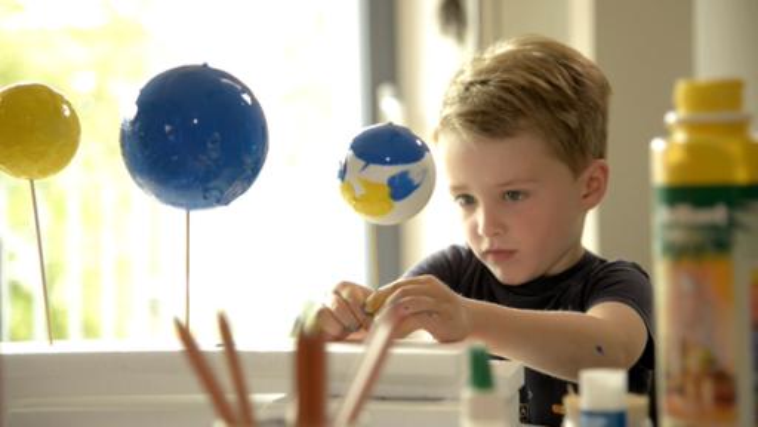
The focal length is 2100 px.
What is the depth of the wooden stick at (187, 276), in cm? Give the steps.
Opposite edges: (188, 209), (186, 326)
True span ≈ 9.0 cm
Span in the image = √((188 − 186)² + (326 − 209)²) = 117 px
Depth = focal length × true span / span in the image = 2100 × 9.0 / 117 = 161.5 cm
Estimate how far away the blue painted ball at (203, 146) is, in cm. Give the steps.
Opposite edges: (119, 136), (268, 136)
True span ≈ 11.2 cm
Span in the image = 268 − 119 = 149 px
Depth = focal length × true span / span in the image = 2100 × 11.2 / 149 = 157.9 cm
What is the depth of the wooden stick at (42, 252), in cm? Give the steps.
Opposite edges: (31, 179), (51, 345)
True span ≈ 13.1 cm
Span in the image = √((51 − 31)² + (345 − 179)²) = 167 px
Depth = focal length × true span / span in the image = 2100 × 13.1 / 167 = 164.7 cm
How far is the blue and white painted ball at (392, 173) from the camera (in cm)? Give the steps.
Opposite edges: (387, 122), (386, 225)
True span ≈ 8.3 cm
Span in the image = √((387 − 386)² + (225 − 122)²) = 103 px
Depth = focal length × true span / span in the image = 2100 × 8.3 / 103 = 169.2 cm
